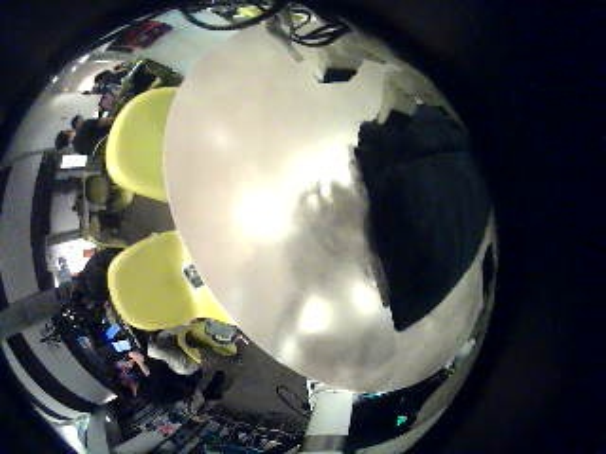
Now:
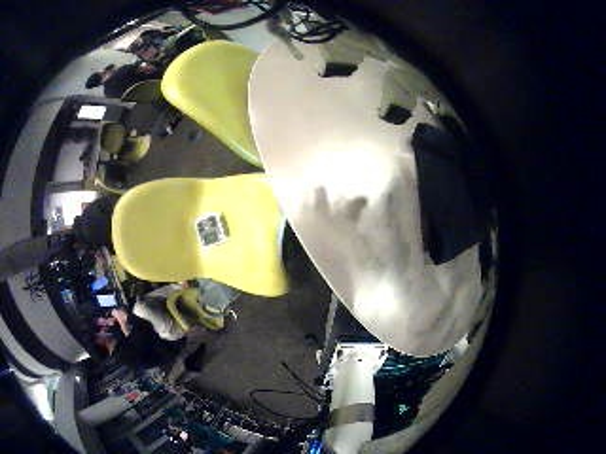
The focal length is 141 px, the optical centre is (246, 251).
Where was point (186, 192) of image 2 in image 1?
[169, 243]
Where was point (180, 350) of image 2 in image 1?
[198, 382]
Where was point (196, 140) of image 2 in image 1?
hidden
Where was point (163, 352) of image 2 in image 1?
[182, 386]
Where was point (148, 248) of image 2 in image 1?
[144, 302]
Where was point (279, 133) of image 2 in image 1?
[191, 218]
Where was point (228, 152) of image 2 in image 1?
hidden
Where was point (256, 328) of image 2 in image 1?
hidden
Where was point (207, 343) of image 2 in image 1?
[223, 370]
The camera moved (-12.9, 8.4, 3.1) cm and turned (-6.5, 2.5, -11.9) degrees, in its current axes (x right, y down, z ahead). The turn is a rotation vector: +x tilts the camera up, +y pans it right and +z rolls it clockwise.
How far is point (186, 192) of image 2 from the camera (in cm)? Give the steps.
In image 1: (169, 243)
Lens distortion: too large to triangulate
Depth by eye ≈ 57.6 cm
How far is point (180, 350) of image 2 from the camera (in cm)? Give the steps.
In image 1: (198, 382)
Lens distortion: too large to triangulate
Depth by eye ≈ 87.0 cm
